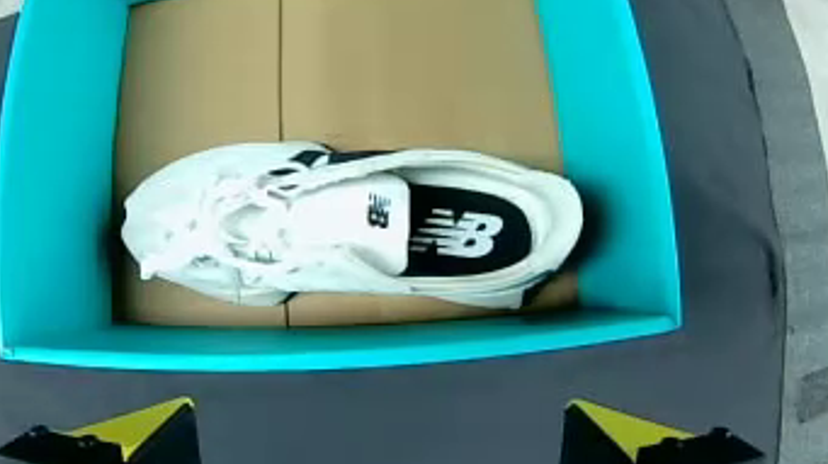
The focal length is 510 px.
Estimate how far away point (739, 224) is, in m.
0.361
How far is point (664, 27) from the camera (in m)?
0.384
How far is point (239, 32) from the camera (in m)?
0.384
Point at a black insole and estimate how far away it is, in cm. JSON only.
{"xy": [467, 232], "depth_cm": 31.3}
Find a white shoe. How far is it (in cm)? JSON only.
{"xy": [239, 222], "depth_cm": 28.2}
